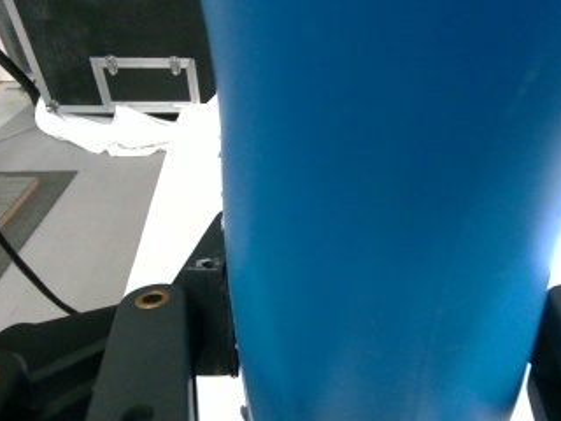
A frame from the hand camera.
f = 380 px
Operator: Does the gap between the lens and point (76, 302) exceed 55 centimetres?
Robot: yes
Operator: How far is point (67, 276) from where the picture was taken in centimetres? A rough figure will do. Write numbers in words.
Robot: one hundred nineteen centimetres
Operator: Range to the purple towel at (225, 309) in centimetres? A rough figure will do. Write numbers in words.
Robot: purple towel not found
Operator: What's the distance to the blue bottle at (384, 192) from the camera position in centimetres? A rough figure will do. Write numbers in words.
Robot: five centimetres
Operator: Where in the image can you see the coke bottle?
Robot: no coke bottle visible
